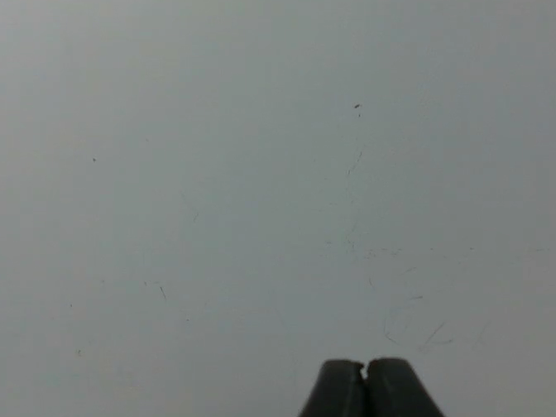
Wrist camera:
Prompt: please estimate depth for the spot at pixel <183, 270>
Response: 0.670 meters

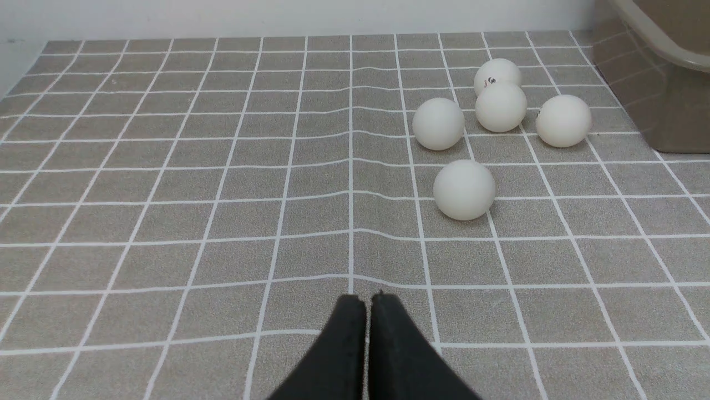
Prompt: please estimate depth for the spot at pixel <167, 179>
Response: 0.372 meters

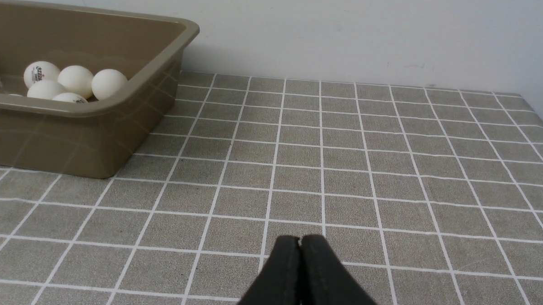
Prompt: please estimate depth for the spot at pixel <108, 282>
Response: 0.290 meters

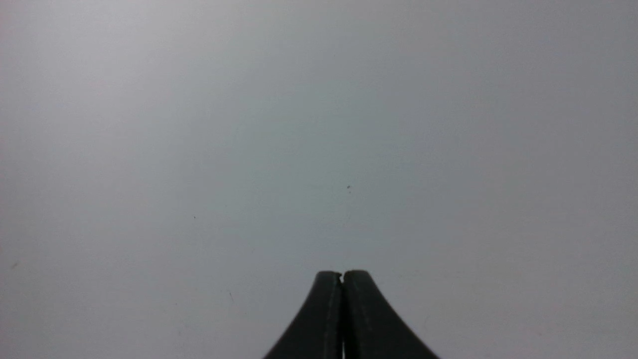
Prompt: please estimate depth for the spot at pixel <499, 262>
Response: 0.549 meters

